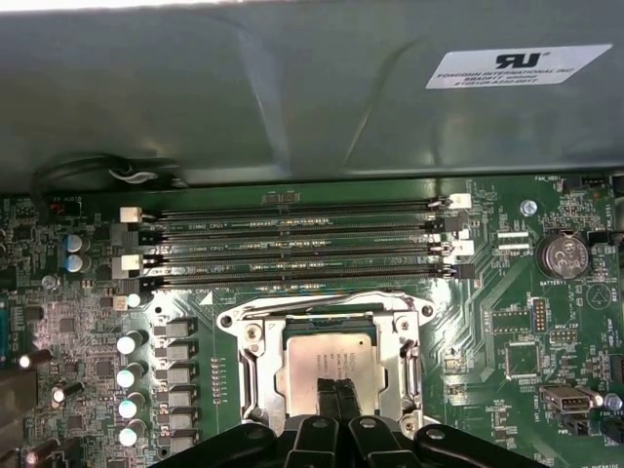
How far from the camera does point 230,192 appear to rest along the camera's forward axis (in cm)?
18.1

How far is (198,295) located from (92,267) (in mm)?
52

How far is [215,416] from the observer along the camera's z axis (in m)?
0.178

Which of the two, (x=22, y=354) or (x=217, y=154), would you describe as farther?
(x=22, y=354)

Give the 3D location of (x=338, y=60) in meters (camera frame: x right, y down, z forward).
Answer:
(0.005, -0.034, 0.074)

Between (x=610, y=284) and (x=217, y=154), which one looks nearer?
(x=217, y=154)

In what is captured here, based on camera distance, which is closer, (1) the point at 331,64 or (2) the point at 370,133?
(1) the point at 331,64

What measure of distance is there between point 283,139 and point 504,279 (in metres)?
0.128

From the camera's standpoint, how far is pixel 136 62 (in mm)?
74

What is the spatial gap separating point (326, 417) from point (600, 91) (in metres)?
0.112

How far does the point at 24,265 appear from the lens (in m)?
0.179

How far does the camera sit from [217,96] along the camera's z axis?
3.54 inches

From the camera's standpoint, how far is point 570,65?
0.077 meters

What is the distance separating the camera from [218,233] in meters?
0.180

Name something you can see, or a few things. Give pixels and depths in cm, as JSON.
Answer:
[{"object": "cpu cover", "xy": [255, 377], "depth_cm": 17.4}, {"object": "grey case wall", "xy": [292, 97], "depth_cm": 9.1}]

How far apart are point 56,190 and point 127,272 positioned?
0.057 meters

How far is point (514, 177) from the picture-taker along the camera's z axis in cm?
18.5

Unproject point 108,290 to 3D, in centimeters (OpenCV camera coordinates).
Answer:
(-9.5, 2.4, 17.9)
